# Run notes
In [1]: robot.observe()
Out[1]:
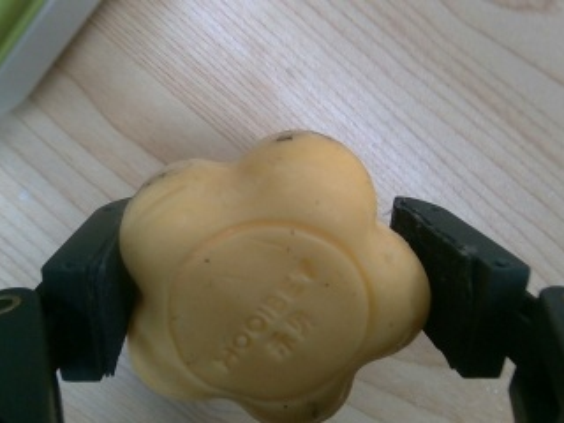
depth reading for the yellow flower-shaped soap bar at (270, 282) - 61 mm.
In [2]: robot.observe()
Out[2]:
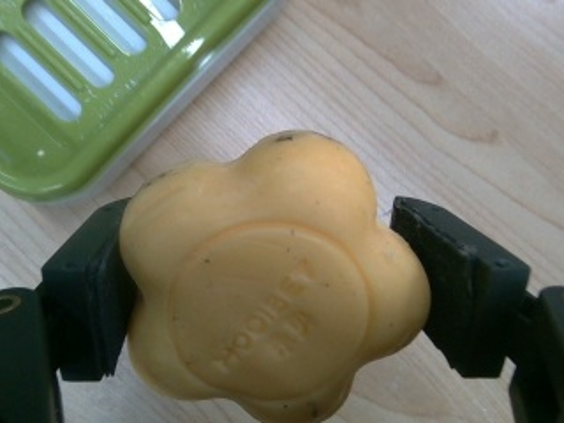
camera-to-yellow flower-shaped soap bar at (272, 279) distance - 59 mm.
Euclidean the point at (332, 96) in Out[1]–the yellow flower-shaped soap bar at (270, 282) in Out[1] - 76 mm.
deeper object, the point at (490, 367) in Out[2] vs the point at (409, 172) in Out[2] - The point at (409, 172) in Out[2].
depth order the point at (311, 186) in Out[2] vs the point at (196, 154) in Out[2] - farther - The point at (196, 154) in Out[2].
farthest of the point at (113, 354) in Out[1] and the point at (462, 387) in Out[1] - The point at (462, 387) in Out[1].
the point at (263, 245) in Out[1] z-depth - 60 mm.
